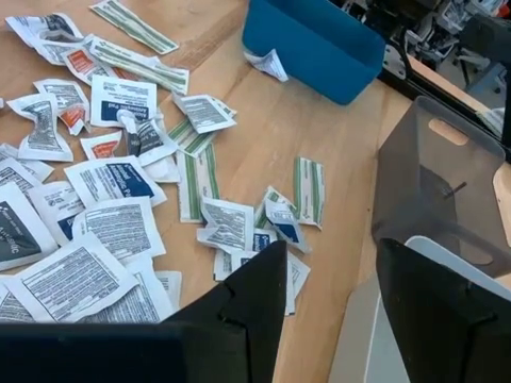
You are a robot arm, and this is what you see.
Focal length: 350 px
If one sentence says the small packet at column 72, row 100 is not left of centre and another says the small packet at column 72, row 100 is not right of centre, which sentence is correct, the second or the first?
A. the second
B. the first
A

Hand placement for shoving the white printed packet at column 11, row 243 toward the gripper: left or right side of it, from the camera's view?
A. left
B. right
A

